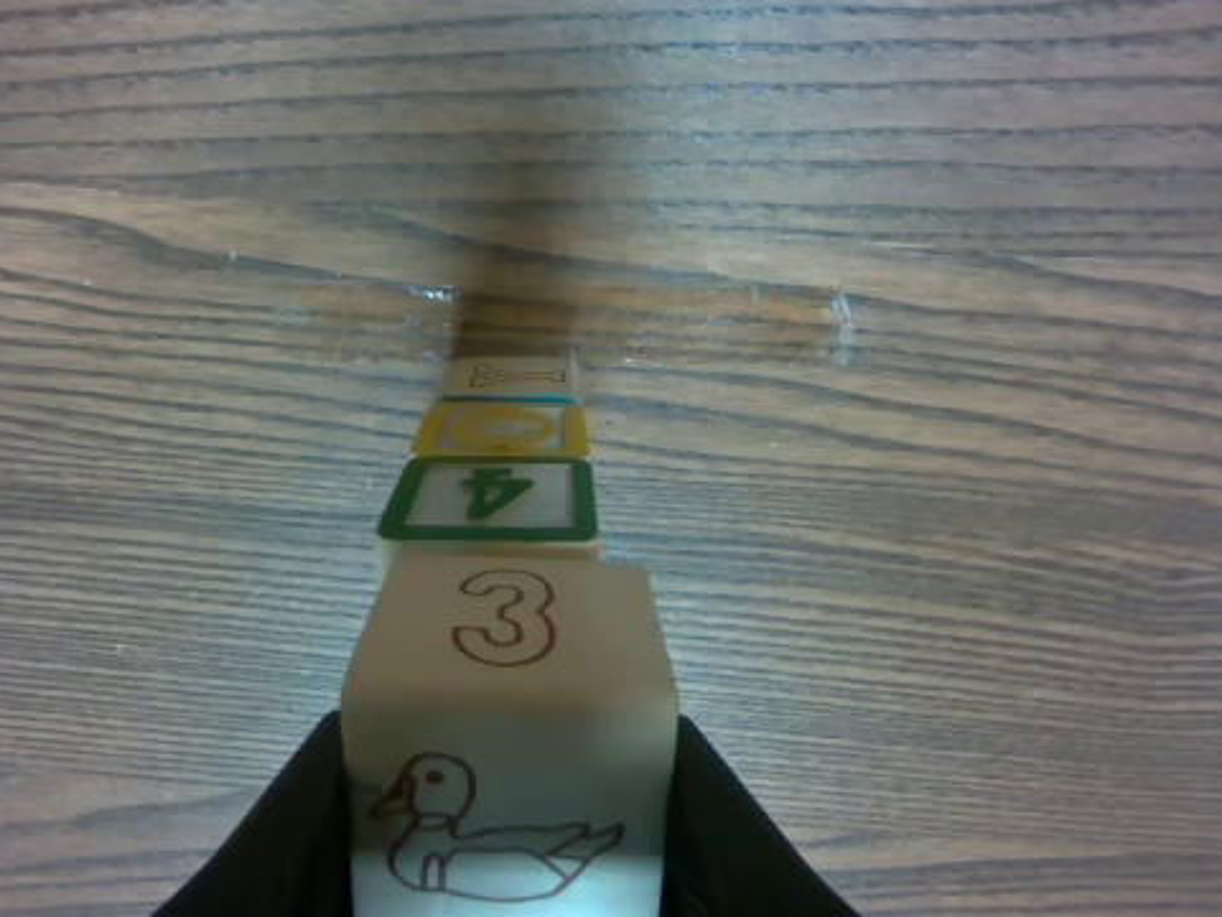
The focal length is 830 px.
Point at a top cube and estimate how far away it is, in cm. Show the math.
Location: (479, 378)
Edges: (444, 379), (576, 379)
Size in pixels = 576 - 444 = 132 px
Physical size: about 2.8 cm
Depth = focal length * physical size / size in pixels = 830 * 2.8 / 132 = 17.6 cm
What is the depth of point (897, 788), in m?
0.229
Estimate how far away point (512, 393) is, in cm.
16.0
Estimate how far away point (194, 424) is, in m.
0.198
